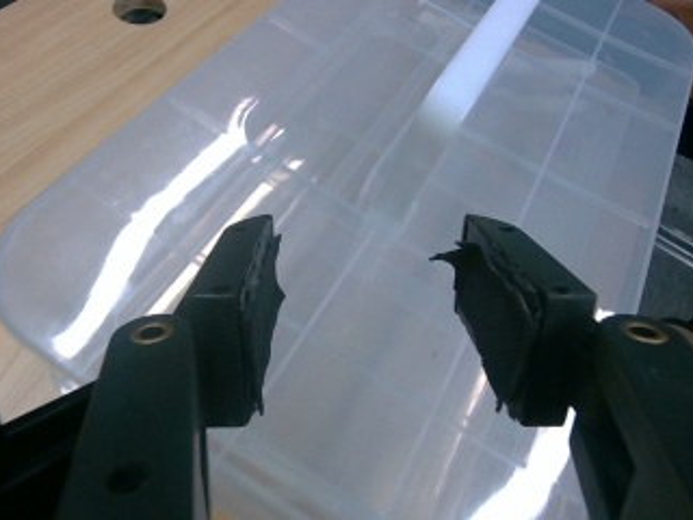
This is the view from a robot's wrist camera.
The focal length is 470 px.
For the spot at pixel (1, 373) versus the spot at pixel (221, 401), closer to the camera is the spot at pixel (221, 401).
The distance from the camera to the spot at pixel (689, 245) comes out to 51 inches.
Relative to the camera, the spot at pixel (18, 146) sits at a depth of 14 inches.
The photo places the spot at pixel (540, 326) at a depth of 3 inches.
